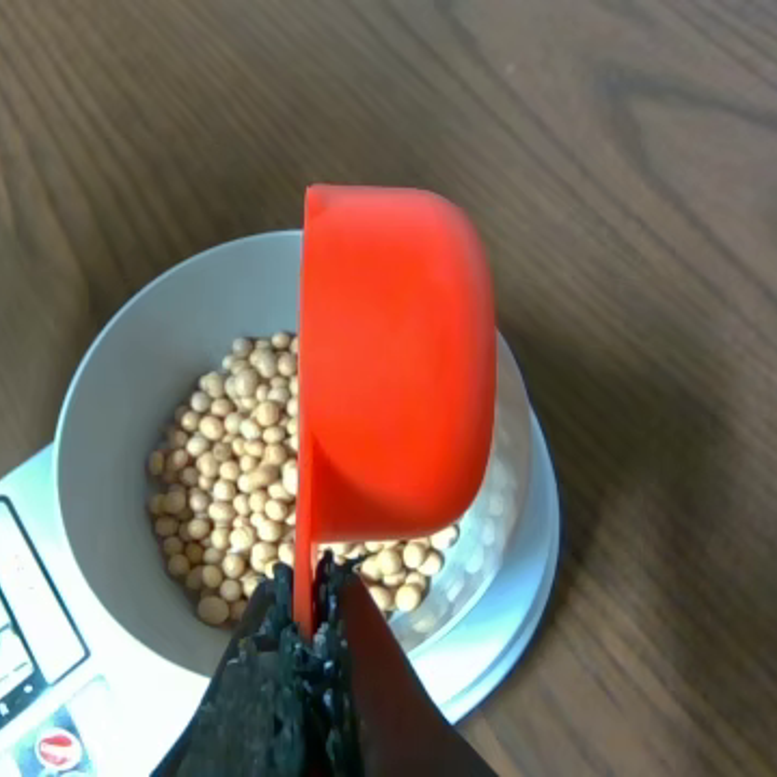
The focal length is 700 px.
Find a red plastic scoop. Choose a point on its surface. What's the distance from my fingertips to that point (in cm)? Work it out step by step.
Where the fingertips would meet: pixel (287, 642), depth ≈ 9.5 cm
Red plastic scoop: pixel (398, 342), depth ≈ 9.7 cm
Forward = object depth - fingertip depth = 9.7 - 9.5 = 0.2 cm
Right of the fingertips ≈ 1.5 cm
Down from the fingertips ≈ -4.1 cm
Total distance = √(forward² + right² + down²) = √(0.2² + 1.5² + (-4.1)²) = 4.4 cm
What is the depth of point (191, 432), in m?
0.217
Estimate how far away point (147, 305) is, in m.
0.198
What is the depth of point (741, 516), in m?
0.225
